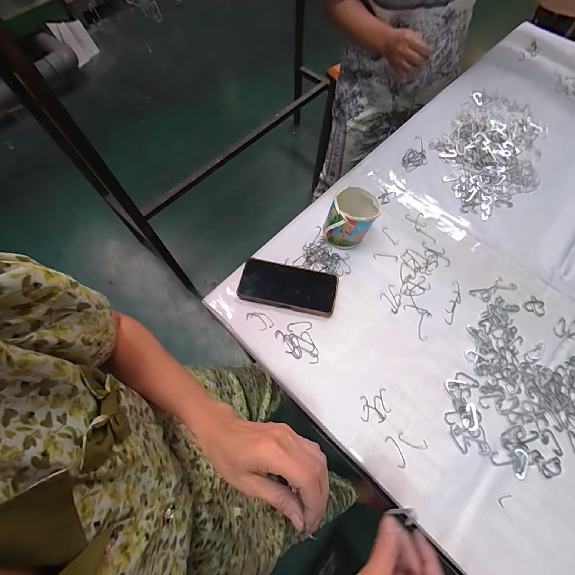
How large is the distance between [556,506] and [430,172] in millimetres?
599

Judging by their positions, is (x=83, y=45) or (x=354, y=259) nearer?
(x=354, y=259)

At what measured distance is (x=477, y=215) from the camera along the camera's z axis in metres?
0.591

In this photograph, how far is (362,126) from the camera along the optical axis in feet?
3.043

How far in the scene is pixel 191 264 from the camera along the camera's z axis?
1.694 metres

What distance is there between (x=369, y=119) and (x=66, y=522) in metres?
1.071

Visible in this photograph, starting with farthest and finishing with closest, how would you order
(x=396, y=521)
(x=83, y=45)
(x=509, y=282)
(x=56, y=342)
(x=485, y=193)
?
1. (x=83, y=45)
2. (x=485, y=193)
3. (x=509, y=282)
4. (x=396, y=521)
5. (x=56, y=342)

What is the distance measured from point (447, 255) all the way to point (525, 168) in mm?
313

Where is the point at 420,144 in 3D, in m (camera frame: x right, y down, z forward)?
(0.308, -0.331, 0.674)

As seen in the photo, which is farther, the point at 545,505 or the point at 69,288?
the point at 545,505

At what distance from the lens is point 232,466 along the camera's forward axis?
26.5 centimetres

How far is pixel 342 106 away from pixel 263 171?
98.1cm

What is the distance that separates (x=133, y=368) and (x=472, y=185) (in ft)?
2.331

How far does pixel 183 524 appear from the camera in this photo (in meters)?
0.320

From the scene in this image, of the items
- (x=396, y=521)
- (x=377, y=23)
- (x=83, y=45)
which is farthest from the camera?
(x=83, y=45)

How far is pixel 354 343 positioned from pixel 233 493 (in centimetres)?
29.9

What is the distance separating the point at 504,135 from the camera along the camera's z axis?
0.683 metres

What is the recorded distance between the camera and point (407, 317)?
0.499 meters

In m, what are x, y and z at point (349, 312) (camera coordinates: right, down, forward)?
(0.108, 0.044, 0.502)

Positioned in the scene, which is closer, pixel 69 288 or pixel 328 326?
pixel 69 288

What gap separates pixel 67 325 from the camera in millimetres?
228

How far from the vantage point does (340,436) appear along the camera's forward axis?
0.418 meters

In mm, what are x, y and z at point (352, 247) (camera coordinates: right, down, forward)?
(124, -76, 556)
